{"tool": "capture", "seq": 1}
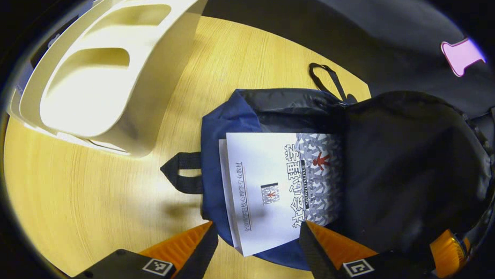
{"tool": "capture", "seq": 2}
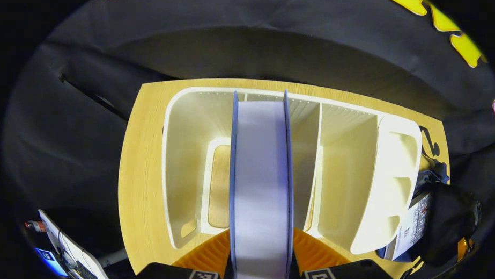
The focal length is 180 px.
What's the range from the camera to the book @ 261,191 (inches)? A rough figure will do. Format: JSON {"result_in": 4}
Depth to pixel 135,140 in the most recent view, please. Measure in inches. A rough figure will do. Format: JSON {"result_in": 13}
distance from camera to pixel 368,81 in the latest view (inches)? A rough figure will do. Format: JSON {"result_in": 11}
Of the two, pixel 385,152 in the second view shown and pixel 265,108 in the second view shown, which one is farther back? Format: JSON {"result": "pixel 385,152 in the second view shown"}
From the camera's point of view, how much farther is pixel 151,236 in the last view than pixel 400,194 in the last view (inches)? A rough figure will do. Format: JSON {"result_in": 5}
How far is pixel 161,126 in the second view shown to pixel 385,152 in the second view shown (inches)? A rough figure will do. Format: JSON {"result_in": 16}
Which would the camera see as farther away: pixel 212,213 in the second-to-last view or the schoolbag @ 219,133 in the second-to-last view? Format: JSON {"result": "schoolbag @ 219,133 in the second-to-last view"}
